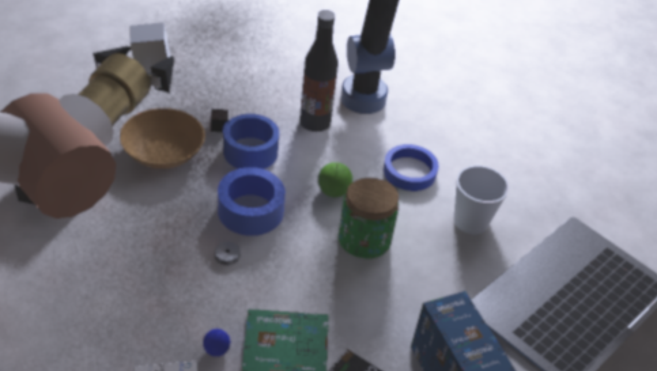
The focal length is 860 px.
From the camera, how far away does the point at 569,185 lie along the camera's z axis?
5.024ft

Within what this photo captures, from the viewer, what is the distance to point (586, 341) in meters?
1.270

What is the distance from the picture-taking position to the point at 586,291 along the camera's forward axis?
1341mm

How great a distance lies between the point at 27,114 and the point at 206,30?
0.814m

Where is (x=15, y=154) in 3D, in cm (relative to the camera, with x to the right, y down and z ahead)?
(-35.0, -3.5, 96.2)

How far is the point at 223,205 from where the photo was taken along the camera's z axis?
4.446ft

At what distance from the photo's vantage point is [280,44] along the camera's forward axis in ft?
5.747

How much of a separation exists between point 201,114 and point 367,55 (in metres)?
0.321

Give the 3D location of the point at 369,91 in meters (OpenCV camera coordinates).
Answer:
(0.076, -0.174, 1.600)

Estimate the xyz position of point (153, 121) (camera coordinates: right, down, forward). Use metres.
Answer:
(-0.308, -0.112, 1.514)

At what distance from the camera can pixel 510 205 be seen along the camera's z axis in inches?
58.29

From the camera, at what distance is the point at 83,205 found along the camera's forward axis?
1018 mm

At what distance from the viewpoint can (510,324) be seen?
1282mm

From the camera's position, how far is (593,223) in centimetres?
146.9
